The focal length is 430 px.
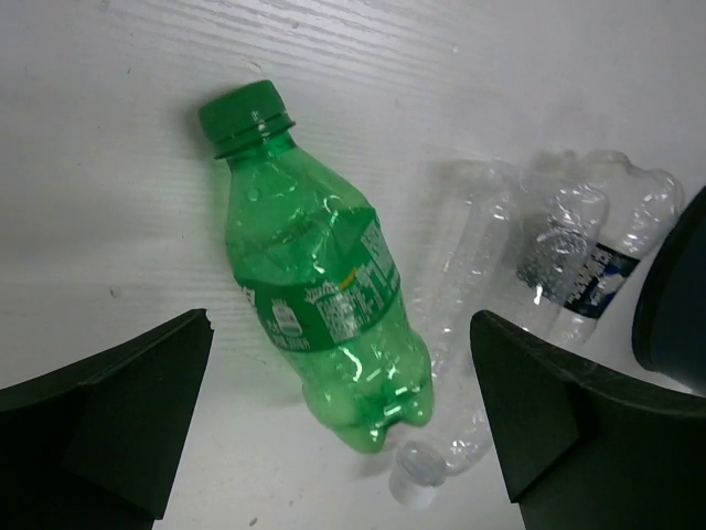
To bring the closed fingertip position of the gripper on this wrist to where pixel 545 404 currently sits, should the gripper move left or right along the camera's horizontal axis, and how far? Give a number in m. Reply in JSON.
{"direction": "right", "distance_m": 0.046}

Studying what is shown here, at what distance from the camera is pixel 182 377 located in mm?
127

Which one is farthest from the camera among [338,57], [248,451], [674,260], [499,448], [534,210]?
[674,260]

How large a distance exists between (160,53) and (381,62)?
89 millimetres

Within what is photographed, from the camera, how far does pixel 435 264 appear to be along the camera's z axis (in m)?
0.25

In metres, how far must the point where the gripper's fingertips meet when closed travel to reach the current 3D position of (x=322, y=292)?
0.01

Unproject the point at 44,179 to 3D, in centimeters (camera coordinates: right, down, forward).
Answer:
(-10.8, -3.2, 14.7)

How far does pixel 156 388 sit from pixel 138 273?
7.9 centimetres

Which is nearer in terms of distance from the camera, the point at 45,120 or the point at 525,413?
the point at 525,413

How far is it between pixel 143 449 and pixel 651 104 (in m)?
0.34

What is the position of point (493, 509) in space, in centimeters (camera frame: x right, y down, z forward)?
(13.2, 22.8, 41.0)

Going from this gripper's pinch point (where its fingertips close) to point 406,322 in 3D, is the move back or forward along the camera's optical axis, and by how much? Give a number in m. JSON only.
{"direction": "forward", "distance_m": 0.042}

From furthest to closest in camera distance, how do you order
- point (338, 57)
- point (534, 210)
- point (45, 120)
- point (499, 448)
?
point (534, 210), point (338, 57), point (45, 120), point (499, 448)

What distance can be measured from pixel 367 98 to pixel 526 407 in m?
0.14

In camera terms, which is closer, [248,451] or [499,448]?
[499,448]

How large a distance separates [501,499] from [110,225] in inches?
16.24

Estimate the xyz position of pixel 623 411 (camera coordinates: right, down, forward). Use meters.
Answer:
(0.040, 0.021, 0.064)

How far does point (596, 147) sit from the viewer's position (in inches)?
10.80

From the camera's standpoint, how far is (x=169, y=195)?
0.17 m

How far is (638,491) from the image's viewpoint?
0.06m

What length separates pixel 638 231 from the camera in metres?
0.23

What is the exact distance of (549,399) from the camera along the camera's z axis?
89 millimetres

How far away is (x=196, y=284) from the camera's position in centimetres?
18.7

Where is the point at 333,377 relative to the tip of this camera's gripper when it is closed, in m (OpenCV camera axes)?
(-0.003, 0.026, 0.025)

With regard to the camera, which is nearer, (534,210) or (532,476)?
(532,476)

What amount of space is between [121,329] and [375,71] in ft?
0.51

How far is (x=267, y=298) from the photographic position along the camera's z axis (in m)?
0.16
